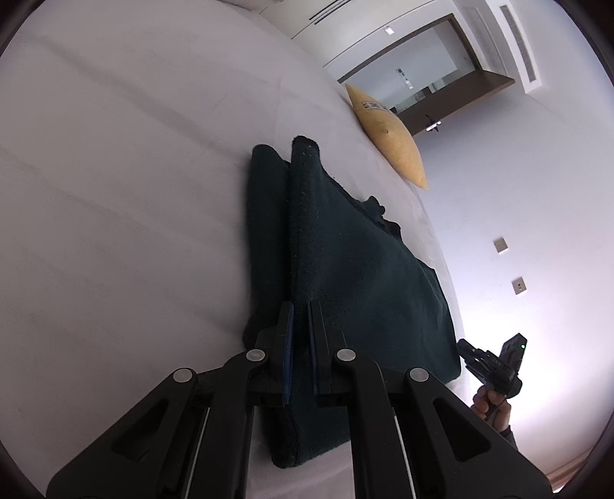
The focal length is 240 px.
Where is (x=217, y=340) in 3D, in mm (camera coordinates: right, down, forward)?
(-45, 48, 113)

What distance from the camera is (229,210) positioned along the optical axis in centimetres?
16.0

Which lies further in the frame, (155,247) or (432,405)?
(155,247)

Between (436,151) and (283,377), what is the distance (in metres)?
2.58

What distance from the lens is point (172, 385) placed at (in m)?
0.06

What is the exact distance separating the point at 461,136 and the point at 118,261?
8.707 feet

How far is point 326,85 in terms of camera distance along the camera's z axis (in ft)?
2.42

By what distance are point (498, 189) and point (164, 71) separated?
216.8cm

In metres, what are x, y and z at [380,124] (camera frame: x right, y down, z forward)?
(0.276, -0.441, 0.715)

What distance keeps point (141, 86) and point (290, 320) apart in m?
0.22

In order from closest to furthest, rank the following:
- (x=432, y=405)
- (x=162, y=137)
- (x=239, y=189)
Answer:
(x=432, y=405), (x=162, y=137), (x=239, y=189)

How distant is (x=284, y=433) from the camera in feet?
0.34

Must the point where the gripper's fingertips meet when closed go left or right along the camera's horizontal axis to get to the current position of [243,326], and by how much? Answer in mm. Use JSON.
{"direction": "left", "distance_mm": 33}

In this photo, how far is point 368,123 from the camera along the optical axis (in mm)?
745

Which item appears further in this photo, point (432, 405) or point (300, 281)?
point (300, 281)

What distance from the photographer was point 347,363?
0.08 metres

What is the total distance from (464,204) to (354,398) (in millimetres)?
2100

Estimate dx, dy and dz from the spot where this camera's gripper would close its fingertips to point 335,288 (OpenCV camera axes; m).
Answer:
(0.026, -0.005, 0.049)

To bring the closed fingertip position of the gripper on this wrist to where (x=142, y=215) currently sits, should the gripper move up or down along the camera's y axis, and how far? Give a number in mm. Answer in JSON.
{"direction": "up", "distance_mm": 54}

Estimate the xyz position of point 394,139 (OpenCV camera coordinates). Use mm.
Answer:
(321, -387, 716)

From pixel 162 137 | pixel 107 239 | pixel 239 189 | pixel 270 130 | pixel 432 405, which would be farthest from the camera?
pixel 270 130

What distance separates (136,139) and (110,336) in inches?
4.95

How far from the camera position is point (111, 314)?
77 mm

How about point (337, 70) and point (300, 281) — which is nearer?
point (300, 281)

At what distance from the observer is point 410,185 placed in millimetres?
1006

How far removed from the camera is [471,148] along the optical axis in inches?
65.72

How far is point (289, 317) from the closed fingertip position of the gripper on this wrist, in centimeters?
1.4
